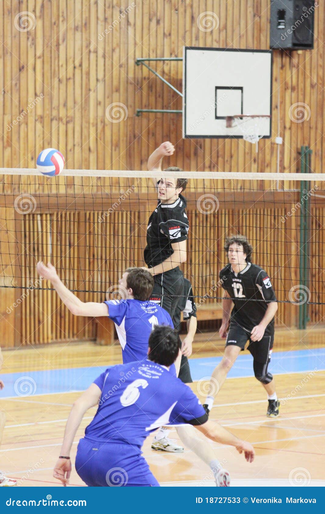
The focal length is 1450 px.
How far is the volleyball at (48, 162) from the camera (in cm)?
1380.5
